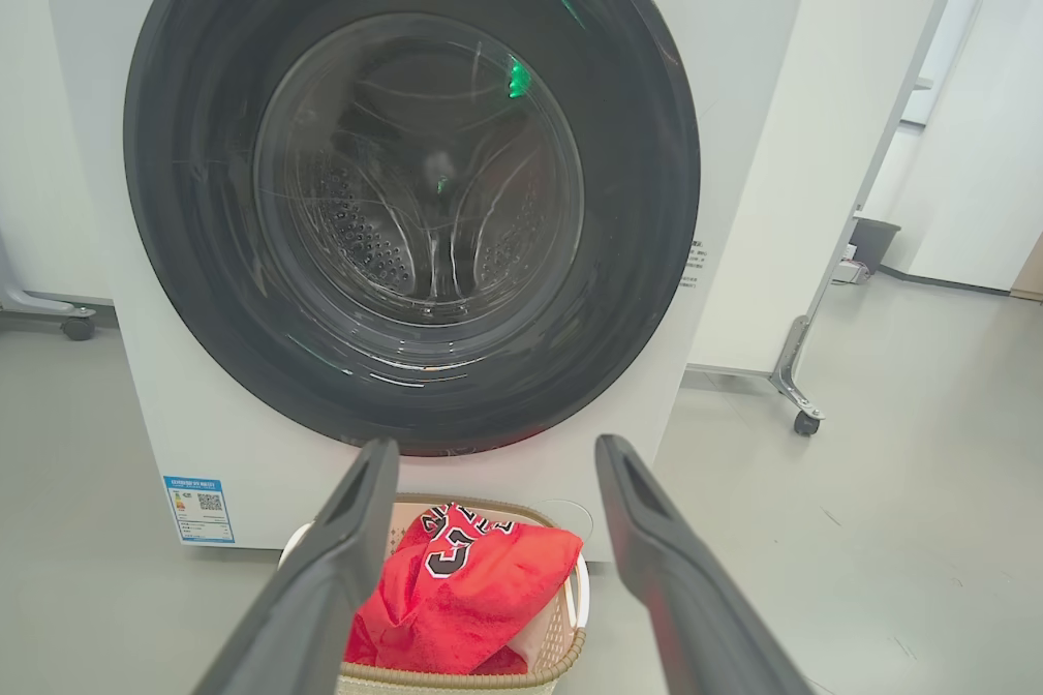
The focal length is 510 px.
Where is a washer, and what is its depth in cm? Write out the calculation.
Pixel: (416, 184)
Edges: (110, 279), (709, 279)
Span in pixels = 709 − 110 = 599 px
True span ≈ 59.3 cm
Distance from the camera = focal length × true span ÷ span in pixels = 510 × 59.3 ÷ 599 = 50.5 cm
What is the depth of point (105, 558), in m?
0.566
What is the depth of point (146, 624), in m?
0.511
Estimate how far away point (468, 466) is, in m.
0.594
